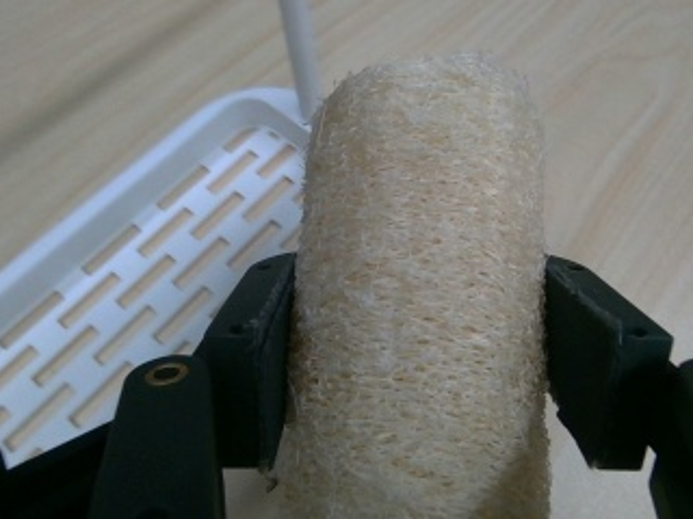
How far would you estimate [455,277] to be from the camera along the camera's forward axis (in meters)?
0.06

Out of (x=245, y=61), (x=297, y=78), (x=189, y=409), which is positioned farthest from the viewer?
(x=245, y=61)

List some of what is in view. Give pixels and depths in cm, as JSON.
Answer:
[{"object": "white slotted tray", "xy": [118, 286], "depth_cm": 15.7}, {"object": "loofah sponge", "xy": [416, 293], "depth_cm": 6.1}]

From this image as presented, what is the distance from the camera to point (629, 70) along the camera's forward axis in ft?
0.62

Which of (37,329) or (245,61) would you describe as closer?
(37,329)

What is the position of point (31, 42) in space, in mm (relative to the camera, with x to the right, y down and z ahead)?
(-131, -91, 203)

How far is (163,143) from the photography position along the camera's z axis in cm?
16.2

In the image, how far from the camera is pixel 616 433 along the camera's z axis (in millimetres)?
67

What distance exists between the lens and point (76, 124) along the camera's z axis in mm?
186

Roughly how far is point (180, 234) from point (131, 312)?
0.03 metres

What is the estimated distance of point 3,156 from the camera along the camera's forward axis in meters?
0.18

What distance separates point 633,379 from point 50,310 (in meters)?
0.16

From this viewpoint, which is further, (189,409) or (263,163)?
(263,163)

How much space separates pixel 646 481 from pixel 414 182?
0.12 meters

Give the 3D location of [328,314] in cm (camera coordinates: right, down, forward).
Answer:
(-0.2, 0.8, 6.5)

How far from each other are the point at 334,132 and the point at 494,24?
166mm

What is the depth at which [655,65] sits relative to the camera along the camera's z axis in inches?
7.45

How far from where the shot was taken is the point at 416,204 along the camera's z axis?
6.4 cm
